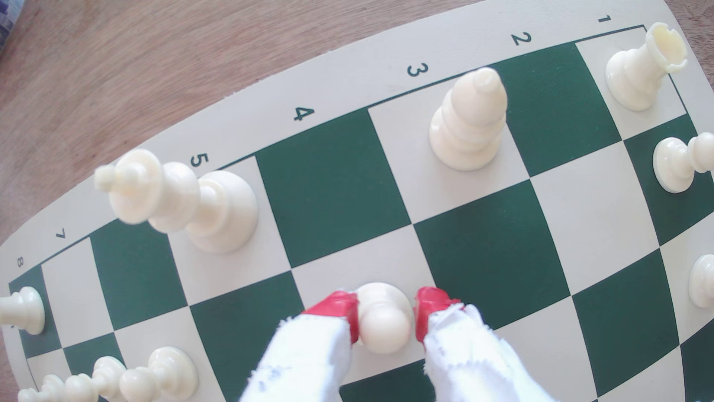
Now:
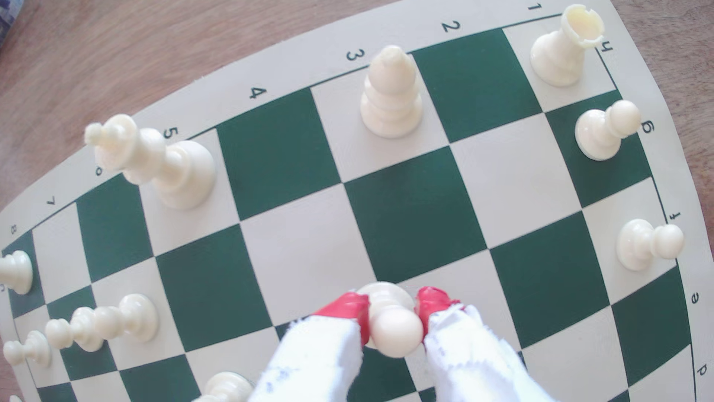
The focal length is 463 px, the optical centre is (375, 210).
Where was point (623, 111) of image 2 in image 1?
[706, 144]
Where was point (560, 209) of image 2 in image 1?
[638, 248]
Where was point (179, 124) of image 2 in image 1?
[208, 151]
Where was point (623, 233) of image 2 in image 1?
[696, 269]
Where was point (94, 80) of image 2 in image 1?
[104, 94]
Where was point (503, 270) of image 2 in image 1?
[584, 317]
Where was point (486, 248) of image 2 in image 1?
[569, 295]
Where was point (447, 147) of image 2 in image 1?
[528, 182]
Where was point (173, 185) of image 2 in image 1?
[210, 228]
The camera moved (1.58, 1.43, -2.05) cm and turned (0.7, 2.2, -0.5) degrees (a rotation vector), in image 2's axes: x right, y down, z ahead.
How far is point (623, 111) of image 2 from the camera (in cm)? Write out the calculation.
Match in image 1: (706, 144)
Lens distortion: too large to triangulate
Depth ~ 12.0 cm
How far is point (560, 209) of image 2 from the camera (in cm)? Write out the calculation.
Match in image 1: (638, 248)
Lens distortion: too large to triangulate
Depth ~ 14.6 cm
